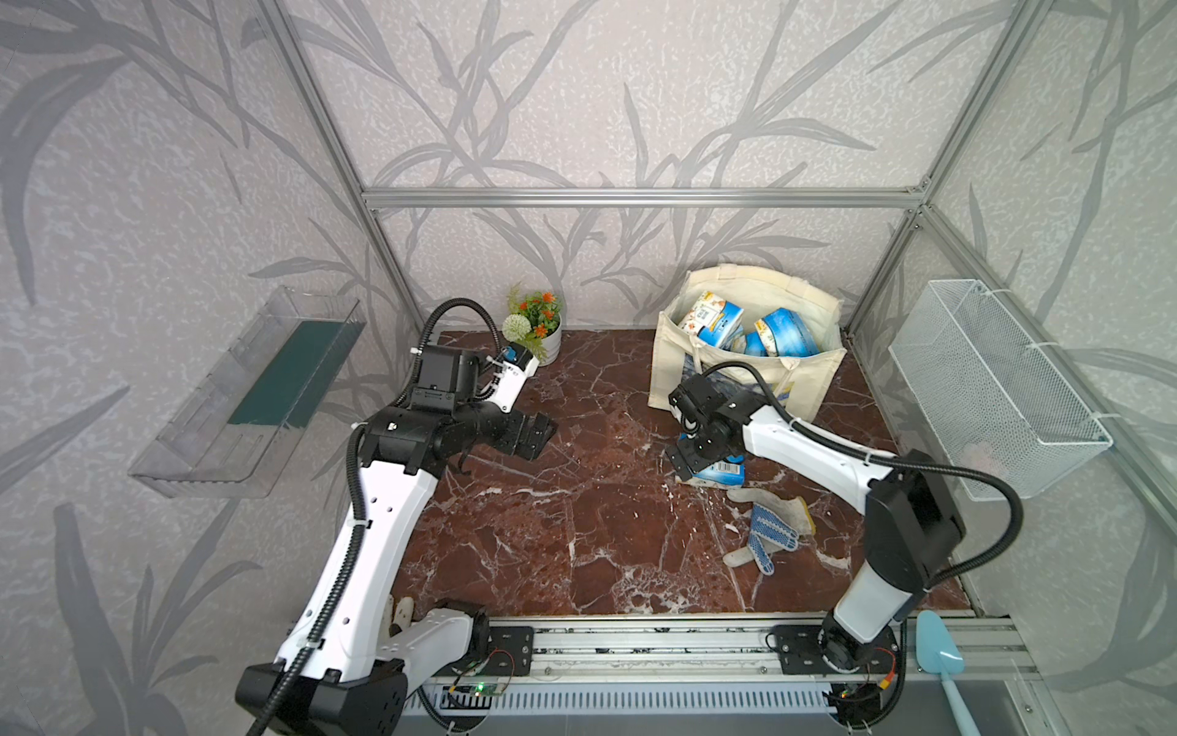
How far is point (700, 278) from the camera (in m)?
0.95
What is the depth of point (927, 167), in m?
0.93
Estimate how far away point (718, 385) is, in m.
0.91
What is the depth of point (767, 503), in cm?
91.0
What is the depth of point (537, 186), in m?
0.96
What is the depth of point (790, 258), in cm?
111.3
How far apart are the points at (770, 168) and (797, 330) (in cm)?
34.7
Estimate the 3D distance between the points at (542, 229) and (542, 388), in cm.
37.6
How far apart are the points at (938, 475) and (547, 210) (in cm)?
86.4
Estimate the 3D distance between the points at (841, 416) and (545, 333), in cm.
72.2
